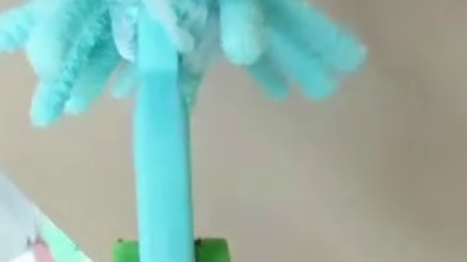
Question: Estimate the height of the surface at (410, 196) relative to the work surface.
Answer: ~0.0 inches

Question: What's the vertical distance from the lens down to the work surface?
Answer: ~14.6 inches

